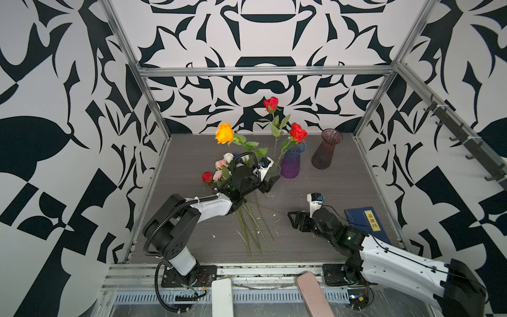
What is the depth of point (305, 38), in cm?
86.5
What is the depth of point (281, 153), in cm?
82.3
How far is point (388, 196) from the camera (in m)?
1.021
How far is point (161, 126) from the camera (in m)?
1.196
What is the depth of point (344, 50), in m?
0.909
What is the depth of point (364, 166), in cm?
112.6
